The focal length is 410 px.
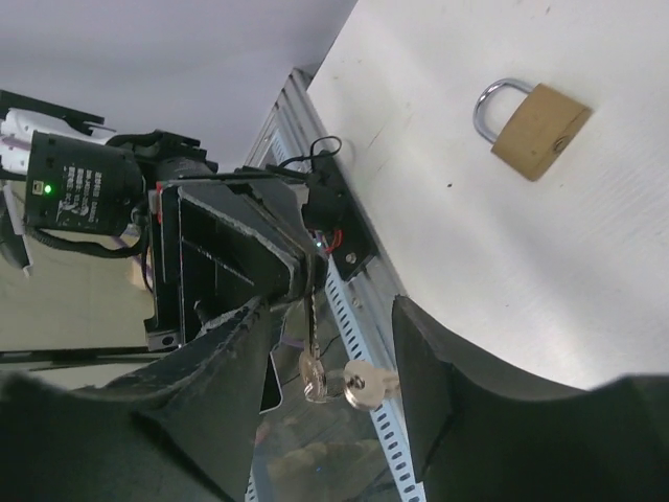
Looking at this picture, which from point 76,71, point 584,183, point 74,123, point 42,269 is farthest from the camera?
point 42,269

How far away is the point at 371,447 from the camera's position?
1.551ft

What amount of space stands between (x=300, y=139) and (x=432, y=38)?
27.4 centimetres

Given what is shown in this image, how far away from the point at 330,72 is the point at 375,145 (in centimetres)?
18.1

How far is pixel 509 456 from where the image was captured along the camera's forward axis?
5.6 centimetres

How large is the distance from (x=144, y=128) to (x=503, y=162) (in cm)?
61.2

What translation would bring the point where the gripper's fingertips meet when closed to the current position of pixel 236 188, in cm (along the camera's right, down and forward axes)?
(-4.5, -4.8, 4.2)

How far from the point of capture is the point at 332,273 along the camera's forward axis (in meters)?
0.564

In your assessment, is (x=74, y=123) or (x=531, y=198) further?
(x=74, y=123)

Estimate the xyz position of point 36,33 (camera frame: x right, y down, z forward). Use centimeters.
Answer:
(-41.1, -30.1, 55.2)

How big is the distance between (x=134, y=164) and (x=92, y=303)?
8.877 ft

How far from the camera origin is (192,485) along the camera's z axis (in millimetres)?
71

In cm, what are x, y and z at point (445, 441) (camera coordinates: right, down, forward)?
(2.1, 3.6, 7.7)

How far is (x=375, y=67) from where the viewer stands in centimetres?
53.2

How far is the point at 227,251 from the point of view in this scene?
0.572ft

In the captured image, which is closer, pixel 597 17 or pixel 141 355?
pixel 597 17

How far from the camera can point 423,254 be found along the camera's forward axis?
435 millimetres

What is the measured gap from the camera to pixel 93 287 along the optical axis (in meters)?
2.599

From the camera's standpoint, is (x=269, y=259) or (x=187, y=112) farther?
(x=187, y=112)

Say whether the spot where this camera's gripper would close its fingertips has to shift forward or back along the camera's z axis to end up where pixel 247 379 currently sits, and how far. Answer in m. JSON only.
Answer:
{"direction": "back", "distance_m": 0.047}

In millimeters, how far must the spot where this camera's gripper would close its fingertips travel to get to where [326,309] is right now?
424

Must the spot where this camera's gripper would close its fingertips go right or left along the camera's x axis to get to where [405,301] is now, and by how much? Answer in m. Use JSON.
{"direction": "right", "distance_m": 0.024}

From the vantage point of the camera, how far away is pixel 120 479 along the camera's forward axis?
50mm

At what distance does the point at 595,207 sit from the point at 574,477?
1.049 feet

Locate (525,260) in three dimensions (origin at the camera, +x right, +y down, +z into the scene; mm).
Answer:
(161, 6, 346)

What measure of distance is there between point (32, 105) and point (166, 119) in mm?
305

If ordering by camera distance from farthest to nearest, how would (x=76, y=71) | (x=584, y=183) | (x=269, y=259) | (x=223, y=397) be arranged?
(x=76, y=71) → (x=584, y=183) → (x=269, y=259) → (x=223, y=397)
